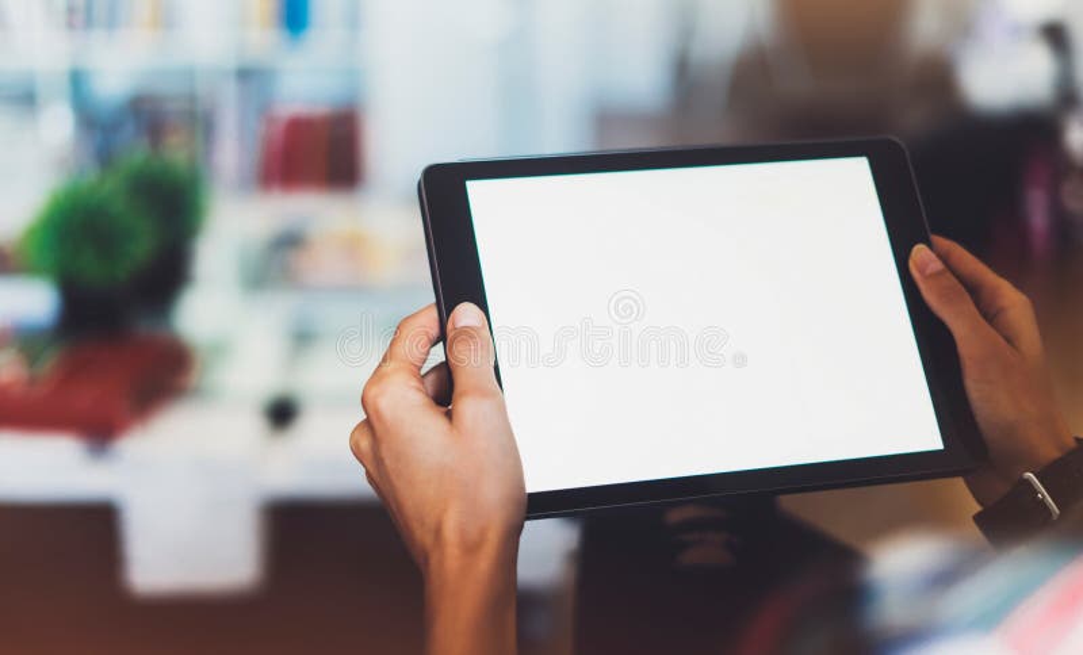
Question: Estimate how far from the lens the green plant at pixel <88, 237> is.
Answer: The green plant at pixel <88, 237> is at a depth of 1.81 m.

Question: Compute the depth of the potted plant at pixel <167, 218> in camera coordinates.
Answer: The scene depth at the potted plant at pixel <167, 218> is 1.98 m.

Question: Please compute the straight-line distance between the plant pot at pixel <92, 310> and pixel <198, 397>.
Answer: The straight-line distance between the plant pot at pixel <92, 310> and pixel <198, 397> is 0.21 m.

Question: Guess how far the plant pot at pixel <92, 310> is from the lens.
Answer: From the lens, the plant pot at pixel <92, 310> is about 1.91 m away.

Question: In three-dimensional space, how far apart are the potted plant at pixel <167, 218> and pixel <454, 263>?
Answer: As the crow flies, the potted plant at pixel <167, 218> to pixel <454, 263> is 1.06 m.

Question: quick check: pixel <957, 355> or pixel <209, 353> closer to cam?
Answer: Of the two, pixel <957, 355> and pixel <209, 353>, the one nearest the camera is pixel <957, 355>.

